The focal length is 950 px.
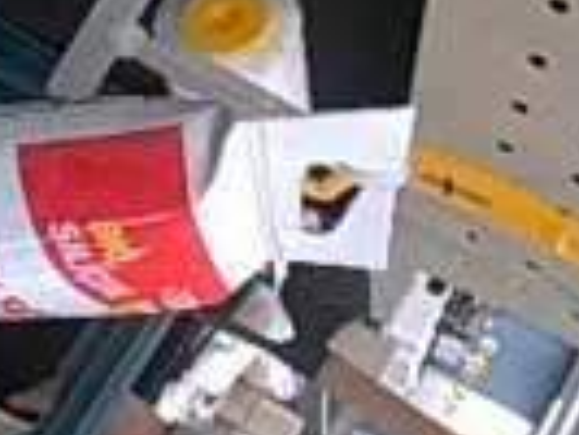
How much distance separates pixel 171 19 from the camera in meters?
0.27

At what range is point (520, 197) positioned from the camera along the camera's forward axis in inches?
11.24

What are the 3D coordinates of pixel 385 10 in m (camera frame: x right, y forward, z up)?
(0.034, 0.361, 0.077)

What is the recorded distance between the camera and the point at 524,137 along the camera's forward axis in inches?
13.89

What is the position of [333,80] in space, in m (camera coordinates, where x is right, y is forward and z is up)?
(0.018, 0.428, 0.061)

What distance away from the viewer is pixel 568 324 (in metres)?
0.48

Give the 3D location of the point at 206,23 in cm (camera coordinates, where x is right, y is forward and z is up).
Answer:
(-2.4, 26.6, 5.4)

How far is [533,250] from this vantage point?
42.4cm

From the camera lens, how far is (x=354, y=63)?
1.329ft

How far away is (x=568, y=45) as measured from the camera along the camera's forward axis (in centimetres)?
29.9

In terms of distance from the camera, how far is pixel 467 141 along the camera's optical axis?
37.6 cm

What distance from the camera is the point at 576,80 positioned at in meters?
0.31
